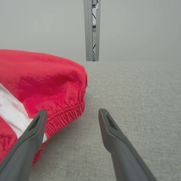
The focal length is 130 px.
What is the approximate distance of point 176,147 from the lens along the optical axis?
157 mm

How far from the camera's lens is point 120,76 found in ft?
0.971

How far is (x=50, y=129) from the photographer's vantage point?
0.404ft

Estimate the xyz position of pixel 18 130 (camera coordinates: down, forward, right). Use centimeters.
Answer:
(4.3, 12.5, -7.8)

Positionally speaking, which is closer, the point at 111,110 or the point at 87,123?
the point at 87,123

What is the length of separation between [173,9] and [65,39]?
0.450m

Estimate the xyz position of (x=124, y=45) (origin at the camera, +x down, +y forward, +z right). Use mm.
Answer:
(-208, 642, 155)

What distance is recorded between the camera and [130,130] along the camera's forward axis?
17.2 centimetres

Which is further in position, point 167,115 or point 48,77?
point 167,115

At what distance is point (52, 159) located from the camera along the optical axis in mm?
138

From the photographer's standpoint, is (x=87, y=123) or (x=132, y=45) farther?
(x=132, y=45)

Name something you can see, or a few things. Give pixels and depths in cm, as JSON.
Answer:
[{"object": "garment", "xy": [22, 83], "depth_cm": 14.9}]

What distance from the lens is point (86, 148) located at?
0.490 ft

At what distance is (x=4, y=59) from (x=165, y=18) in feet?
2.036

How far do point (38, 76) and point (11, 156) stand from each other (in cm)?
10.5

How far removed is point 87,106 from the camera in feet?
0.678

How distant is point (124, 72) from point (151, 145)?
19.0 centimetres

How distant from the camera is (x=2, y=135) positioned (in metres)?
0.126
